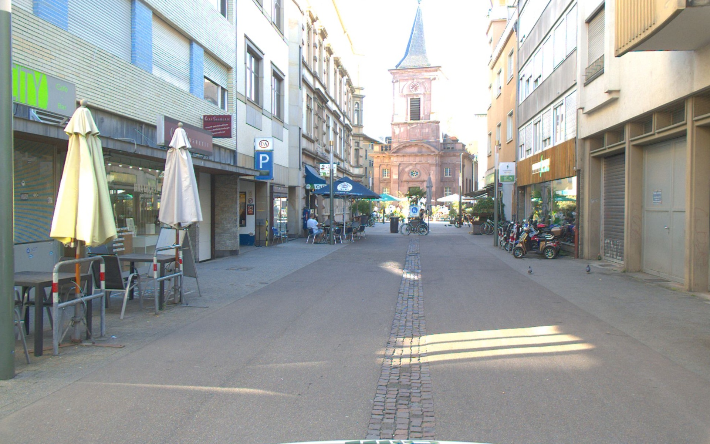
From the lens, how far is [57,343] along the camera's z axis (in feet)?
20.9

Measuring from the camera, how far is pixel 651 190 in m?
14.9

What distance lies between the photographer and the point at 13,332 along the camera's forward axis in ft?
17.9

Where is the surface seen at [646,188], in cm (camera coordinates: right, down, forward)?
(725, -72, 1515)

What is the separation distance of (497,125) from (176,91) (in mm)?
28556

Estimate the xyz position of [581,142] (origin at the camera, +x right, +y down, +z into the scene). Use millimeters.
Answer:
(7165, -2356, 19423)

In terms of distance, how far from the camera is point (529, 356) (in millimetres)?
6519

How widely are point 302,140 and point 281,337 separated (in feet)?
75.9

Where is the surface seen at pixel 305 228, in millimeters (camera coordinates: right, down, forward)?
(-2977, 534, 32153)

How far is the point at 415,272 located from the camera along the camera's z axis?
660 inches

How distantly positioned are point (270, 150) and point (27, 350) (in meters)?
16.5

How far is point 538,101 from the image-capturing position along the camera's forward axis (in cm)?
2578

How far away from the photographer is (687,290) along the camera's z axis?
462 inches

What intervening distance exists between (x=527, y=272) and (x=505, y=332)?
27.2 feet

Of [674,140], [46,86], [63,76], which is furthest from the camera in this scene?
[674,140]

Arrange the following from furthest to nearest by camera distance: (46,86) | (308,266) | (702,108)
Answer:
(308,266)
(702,108)
(46,86)

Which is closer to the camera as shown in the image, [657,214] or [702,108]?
[702,108]

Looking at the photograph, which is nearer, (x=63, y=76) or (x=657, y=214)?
(x=63, y=76)

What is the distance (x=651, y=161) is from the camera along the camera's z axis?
14.9m

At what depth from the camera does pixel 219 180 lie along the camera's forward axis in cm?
1985

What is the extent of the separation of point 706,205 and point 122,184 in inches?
570

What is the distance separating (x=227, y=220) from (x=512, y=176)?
55.1ft

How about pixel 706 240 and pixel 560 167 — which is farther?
pixel 560 167
